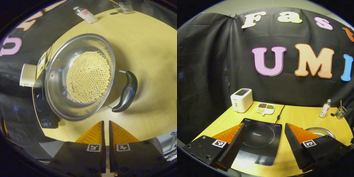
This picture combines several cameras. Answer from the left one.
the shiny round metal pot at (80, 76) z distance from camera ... 28.5 cm
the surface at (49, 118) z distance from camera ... 31.7 cm
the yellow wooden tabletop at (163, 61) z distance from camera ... 12.7 cm
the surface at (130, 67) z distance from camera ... 18.7 cm
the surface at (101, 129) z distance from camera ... 10.4 cm
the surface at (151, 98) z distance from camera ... 14.7 cm
